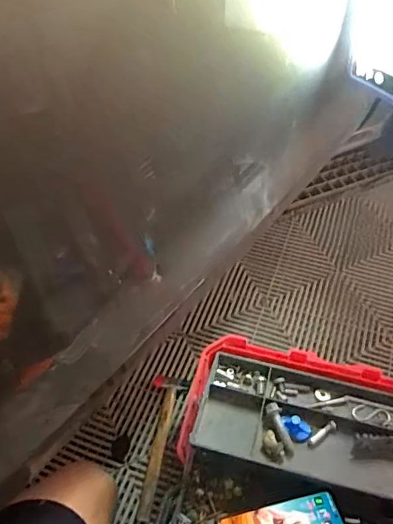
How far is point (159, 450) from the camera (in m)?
0.815
